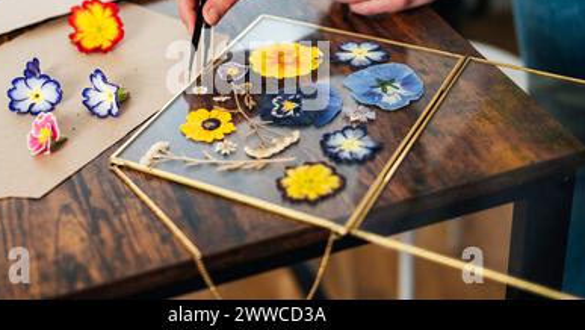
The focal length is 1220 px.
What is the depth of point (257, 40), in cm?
105.4
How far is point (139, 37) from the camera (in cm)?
108.5
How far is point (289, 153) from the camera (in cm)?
92.5
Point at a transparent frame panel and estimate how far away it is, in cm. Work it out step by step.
Location: (309, 140)
Edge pixels: (115, 164), (463, 61)
Apparent size = sqrt((463 - 115)^2 + (164 - 61)^2) = 363 px
Real size: about 27.9 cm
Depth = focal length * real size / apparent size = 1220 * 27.9 / 363 = 93.8 cm
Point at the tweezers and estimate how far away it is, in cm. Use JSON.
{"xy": [203, 24], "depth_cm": 107.7}
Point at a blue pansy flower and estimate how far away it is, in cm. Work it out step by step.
Location: (386, 85)
Edge pixels: (345, 85), (424, 87)
Apparent size = sqrt((424 - 345)^2 + (87 - 85)^2) = 79 px
Real size: about 6.3 cm
Depth = focal length * real size / apparent size = 1220 * 6.3 / 79 = 97.3 cm
